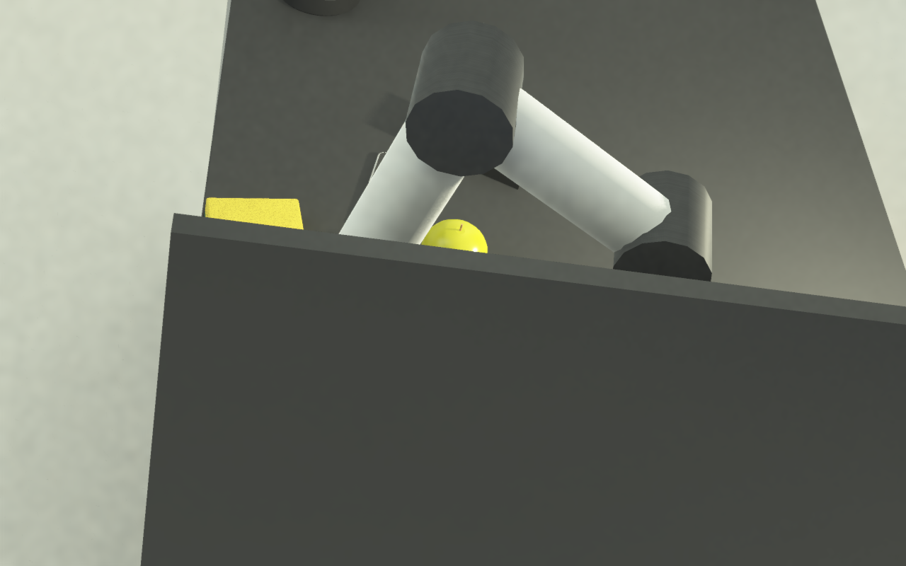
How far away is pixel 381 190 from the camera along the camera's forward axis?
49.56 inches

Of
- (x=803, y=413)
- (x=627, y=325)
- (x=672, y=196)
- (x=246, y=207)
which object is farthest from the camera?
(x=246, y=207)

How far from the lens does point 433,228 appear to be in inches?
69.52

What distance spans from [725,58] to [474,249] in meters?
0.713

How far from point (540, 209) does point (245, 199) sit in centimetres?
39.6

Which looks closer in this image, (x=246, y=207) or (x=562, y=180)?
(x=562, y=180)

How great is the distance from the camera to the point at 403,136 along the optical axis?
122.5cm

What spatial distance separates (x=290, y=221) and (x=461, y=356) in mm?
671

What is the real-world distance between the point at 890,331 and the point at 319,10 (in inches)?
46.78

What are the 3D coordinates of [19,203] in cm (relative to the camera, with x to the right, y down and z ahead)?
(-84.1, -15.4, 281.5)

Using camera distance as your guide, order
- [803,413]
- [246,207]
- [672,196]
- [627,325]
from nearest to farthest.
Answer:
[627,325] < [803,413] < [672,196] < [246,207]

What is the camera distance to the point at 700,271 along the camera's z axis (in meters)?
1.280

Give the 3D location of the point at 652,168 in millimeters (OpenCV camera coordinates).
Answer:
(280, -161, 2032)

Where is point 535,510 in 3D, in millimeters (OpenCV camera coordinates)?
(74, 204, 1303)

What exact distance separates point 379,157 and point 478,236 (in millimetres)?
231

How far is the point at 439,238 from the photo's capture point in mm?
1747

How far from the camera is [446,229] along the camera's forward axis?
5.750 ft

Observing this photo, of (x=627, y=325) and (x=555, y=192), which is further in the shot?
(x=555, y=192)

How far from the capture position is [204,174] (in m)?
2.975

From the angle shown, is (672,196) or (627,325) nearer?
(627,325)

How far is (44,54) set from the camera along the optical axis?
3130 mm

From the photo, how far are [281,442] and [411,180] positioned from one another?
0.247m

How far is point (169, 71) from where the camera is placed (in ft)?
10.414
